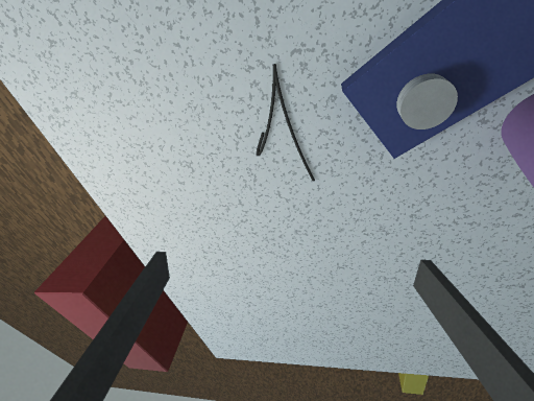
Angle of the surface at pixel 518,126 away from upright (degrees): 8
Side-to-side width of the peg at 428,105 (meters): 0.048
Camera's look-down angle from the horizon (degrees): 50
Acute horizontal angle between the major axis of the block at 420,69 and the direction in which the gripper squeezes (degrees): 45
